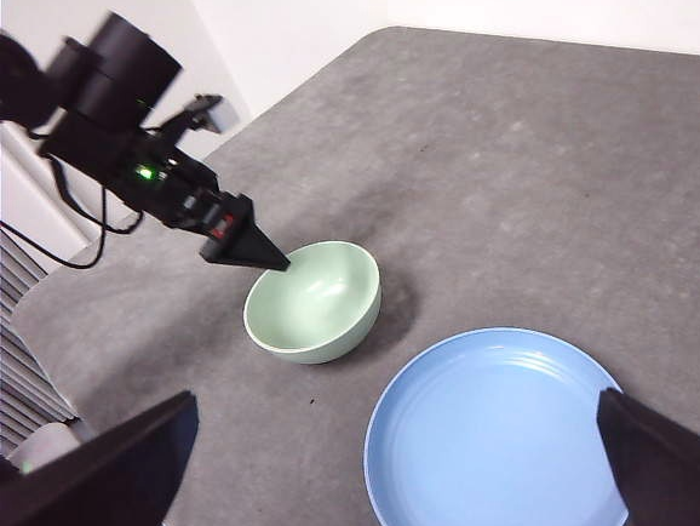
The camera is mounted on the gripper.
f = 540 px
[request] Along the approach direction, how far must the gripper still advance to reach the pale green bowl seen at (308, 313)? (Unit: millimeters)
[reply] Approximately 407 mm.
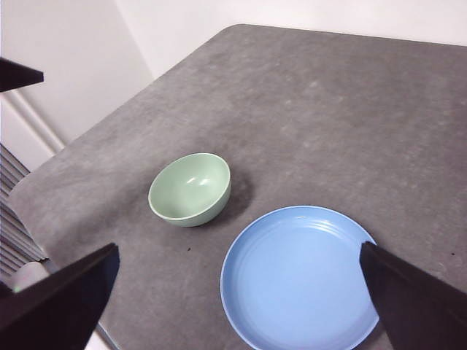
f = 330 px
[request] Along the approach direction, how far must the gripper still advance to reach the blue plate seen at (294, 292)? (Unit: millimeters)
[reply] Approximately 222 mm.
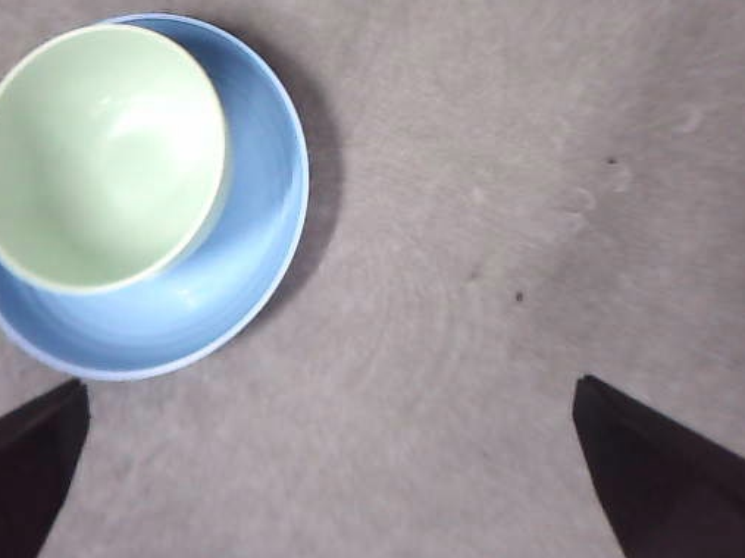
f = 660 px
[request] Along the approach direction, how far must the gripper still advance to reach the pale green bowl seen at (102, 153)? (Unit: millimeters)
[reply] Approximately 260 mm.
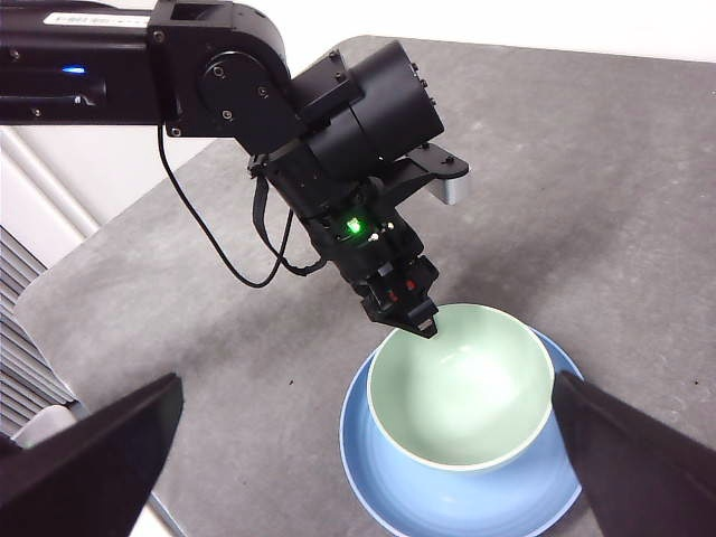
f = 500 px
[request] Along the approach direction, how far must the gripper still advance to reach the pale green bowl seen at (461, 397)? (Unit: millimeters)
[reply] Approximately 236 mm.
